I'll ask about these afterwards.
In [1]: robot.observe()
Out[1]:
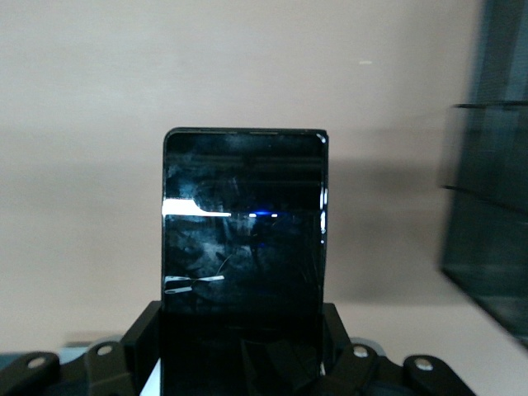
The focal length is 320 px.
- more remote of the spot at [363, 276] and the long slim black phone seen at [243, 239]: the spot at [363, 276]
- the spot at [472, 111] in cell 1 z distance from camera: 322 millimetres
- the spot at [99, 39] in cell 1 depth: 324 millimetres
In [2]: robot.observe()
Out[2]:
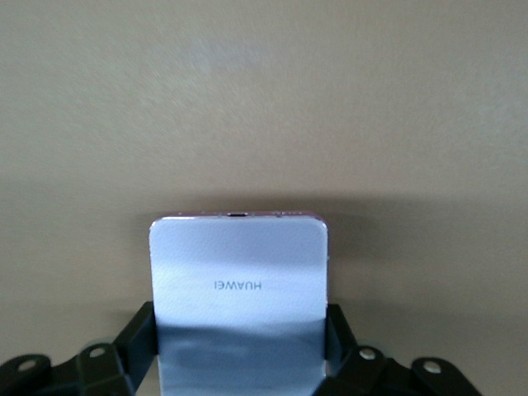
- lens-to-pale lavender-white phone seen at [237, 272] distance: 133 millimetres
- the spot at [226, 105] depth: 146 millimetres
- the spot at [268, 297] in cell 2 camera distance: 134 millimetres
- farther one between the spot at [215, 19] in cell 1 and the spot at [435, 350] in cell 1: the spot at [435, 350] in cell 1
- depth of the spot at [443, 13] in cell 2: 143 millimetres
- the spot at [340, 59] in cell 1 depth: 330 millimetres
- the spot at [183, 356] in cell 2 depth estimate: 137 millimetres
